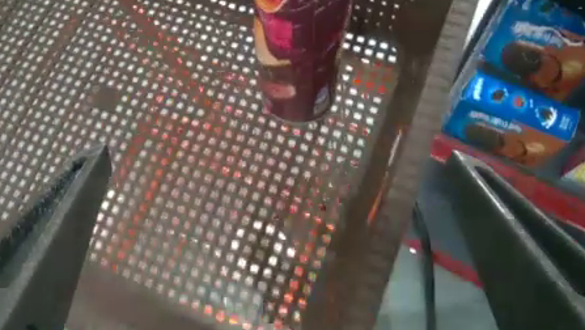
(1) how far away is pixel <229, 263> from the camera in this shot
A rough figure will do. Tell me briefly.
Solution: Somewhere near 33 centimeters.
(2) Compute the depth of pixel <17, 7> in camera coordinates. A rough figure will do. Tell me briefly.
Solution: The camera is 43 centimeters from pixel <17, 7>.
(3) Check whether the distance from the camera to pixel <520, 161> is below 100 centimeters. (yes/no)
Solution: yes
